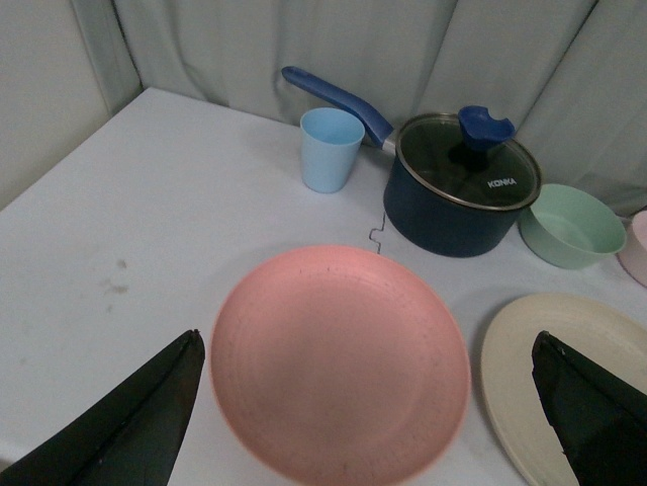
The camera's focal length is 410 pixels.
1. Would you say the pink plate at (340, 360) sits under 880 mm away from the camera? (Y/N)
Y
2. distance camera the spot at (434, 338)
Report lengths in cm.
Approximately 38.4 cm.
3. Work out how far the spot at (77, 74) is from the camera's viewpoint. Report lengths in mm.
Close to 486 mm.
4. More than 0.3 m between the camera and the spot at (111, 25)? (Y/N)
Y
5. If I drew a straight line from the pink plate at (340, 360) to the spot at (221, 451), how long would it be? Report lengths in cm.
Close to 12.3 cm.
